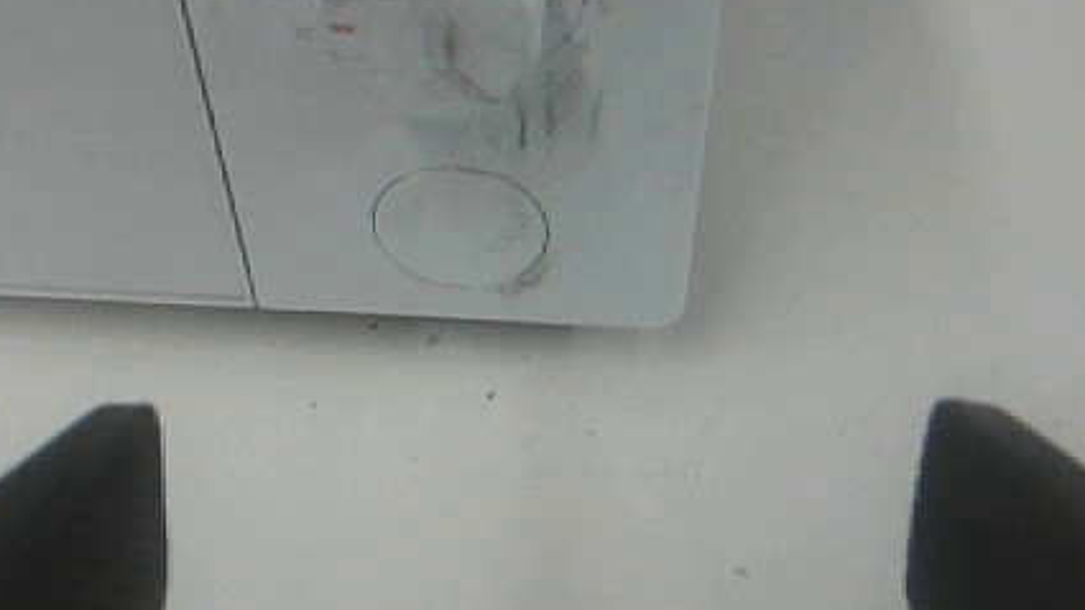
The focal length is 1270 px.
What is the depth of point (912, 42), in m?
0.381
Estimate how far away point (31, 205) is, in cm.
26.3
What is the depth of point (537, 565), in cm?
25.4
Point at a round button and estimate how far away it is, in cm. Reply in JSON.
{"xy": [453, 225], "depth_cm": 25.6}
